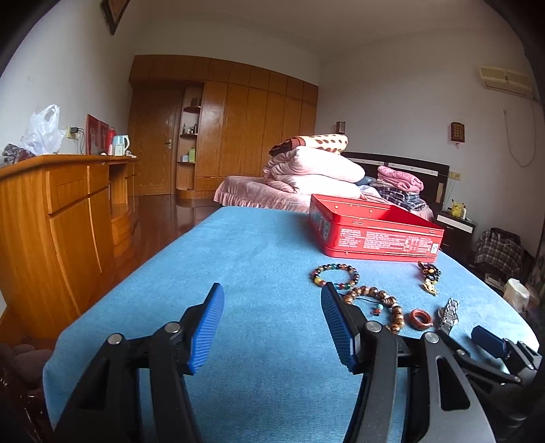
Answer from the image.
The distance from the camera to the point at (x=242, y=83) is 2.97 metres.
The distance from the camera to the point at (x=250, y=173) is 3.64 metres.
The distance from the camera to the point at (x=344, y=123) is 3.21 metres.
